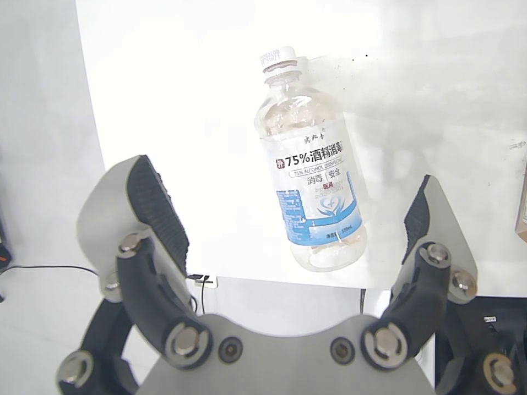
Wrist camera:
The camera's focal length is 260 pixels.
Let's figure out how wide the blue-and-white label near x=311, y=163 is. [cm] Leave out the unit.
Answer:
5.7
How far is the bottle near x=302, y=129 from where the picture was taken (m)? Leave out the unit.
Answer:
0.184
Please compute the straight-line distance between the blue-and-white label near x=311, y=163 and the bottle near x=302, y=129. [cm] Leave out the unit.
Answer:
2.5
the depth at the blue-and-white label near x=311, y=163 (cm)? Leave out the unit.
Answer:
18.8
